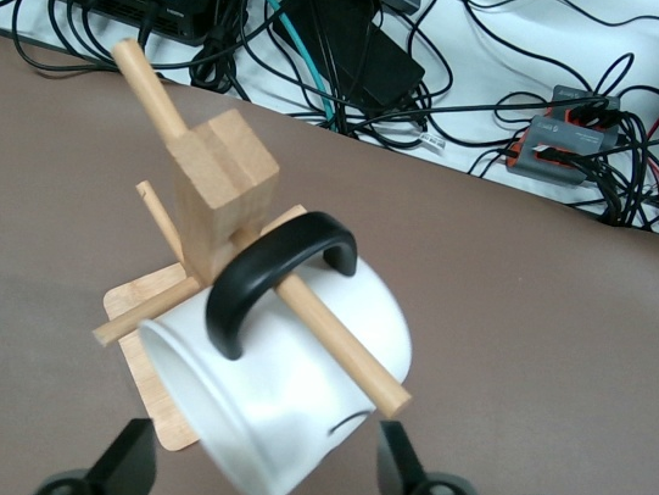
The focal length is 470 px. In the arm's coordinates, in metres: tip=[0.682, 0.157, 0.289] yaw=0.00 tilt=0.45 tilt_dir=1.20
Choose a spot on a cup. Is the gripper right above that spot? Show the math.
Cup: pixel (268, 412)
Going straight down, the gripper lands at: (265, 453)
Offset right in the image ≈ 0.000 m
Offset up in the image ≈ 0.013 m
Image right, in the arm's axes = (cos(yaw), sin(yaw)) = (cos(0.00), sin(0.00)) = (1.000, 0.000)
Image up, in the arm's axes = (-sin(yaw), cos(yaw)) = (0.000, 1.000)
Move = offset right · image right + offset up · image up = 0.000 · (1.000, 0.000) + 0.013 · (0.000, 1.000) = (0.000, 0.013) m
New position = tip + move = (0.682, 0.157) + (0.000, 0.013) = (0.682, 0.170) m
Distance to move = √(0.000² + 0.013²) = 0.013 m
Lined up (within 0.02 m)? 0.013 < 0.02, so yes
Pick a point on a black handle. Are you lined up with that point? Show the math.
Black handle: pixel (311, 233)
Going straight down, the gripper lands at: (265, 453)
Offset right in the image ≈ 0.010 m
Offset up in the image ≈ 0.067 m
Image right, in the arm's axes = (cos(yaw), sin(yaw)) = (cos(0.00), sin(0.00)) = (1.000, 0.000)
Image up, in the arm's axes = (-sin(yaw), cos(yaw)) = (0.000, 1.000)
Move = offset right · image right + offset up · image up = 0.010 · (1.000, 0.000) + 0.067 · (0.000, 1.000) = (0.010, 0.067) m
New position = tip + move = (0.682, 0.157) + (0.010, 0.067) = (0.692, 0.224) m
Distance to move = √(0.010² + 0.067²) = 0.068 m
Lined up (within 0.02 m)? 0.068 ≥ 0.02, so no
